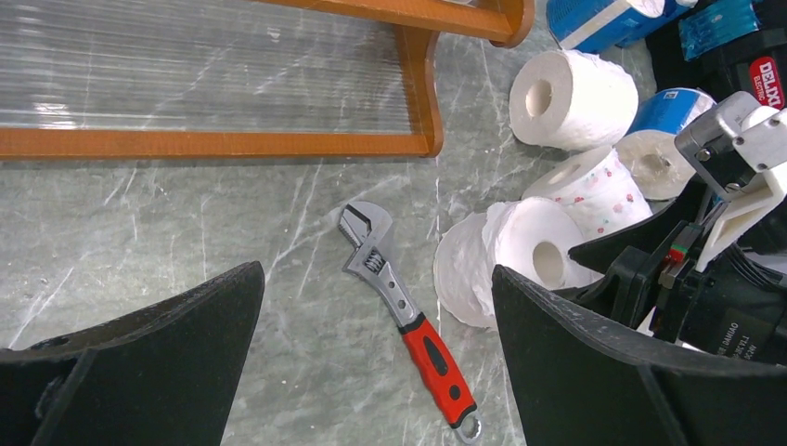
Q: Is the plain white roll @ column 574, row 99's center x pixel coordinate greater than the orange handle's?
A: Yes.
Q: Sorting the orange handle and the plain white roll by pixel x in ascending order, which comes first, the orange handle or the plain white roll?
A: The orange handle.
